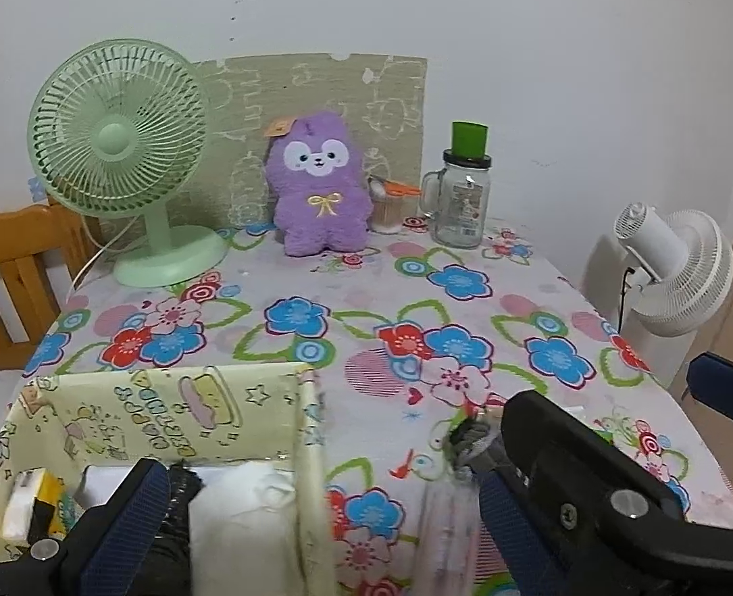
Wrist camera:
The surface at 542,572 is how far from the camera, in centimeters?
6.0
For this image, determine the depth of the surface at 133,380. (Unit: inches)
8.7
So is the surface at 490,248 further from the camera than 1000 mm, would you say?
No
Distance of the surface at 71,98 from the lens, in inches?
12.7
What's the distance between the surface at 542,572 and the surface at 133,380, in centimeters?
23.8
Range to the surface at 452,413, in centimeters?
33.9
